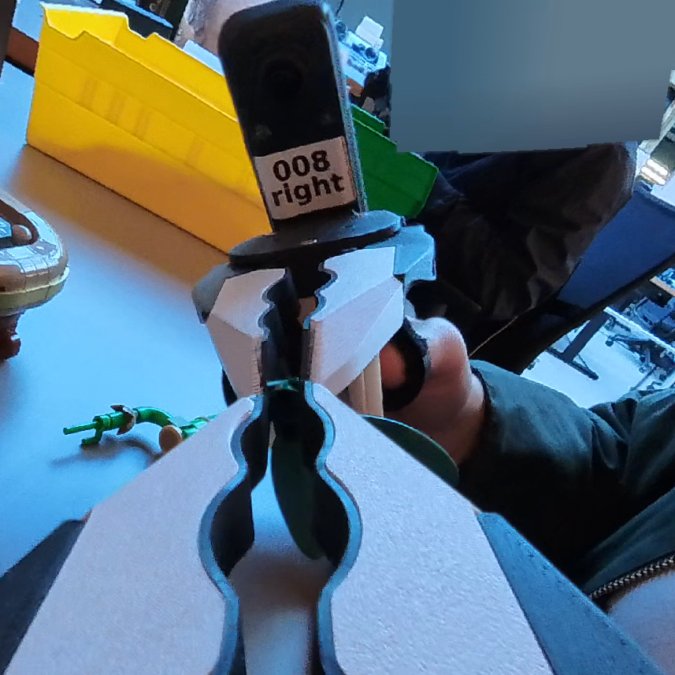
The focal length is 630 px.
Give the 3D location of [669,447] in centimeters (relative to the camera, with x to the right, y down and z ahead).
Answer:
(18.6, 6.7, 36.8)

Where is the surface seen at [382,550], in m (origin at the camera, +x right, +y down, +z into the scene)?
(0.006, 0.030, 0.085)

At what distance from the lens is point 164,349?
39.0cm

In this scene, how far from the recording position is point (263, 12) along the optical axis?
10.10 inches

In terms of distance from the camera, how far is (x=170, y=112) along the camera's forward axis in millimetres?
540

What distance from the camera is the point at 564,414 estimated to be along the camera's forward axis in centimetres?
38.9

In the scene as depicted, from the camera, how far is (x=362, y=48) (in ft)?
13.473

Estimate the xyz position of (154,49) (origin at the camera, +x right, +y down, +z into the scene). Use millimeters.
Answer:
(-192, -286, 709)

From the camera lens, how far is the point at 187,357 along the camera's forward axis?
39.6 cm

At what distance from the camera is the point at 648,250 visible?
1.264 metres

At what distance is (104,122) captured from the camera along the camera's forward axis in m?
0.546

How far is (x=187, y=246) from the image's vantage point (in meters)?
0.561
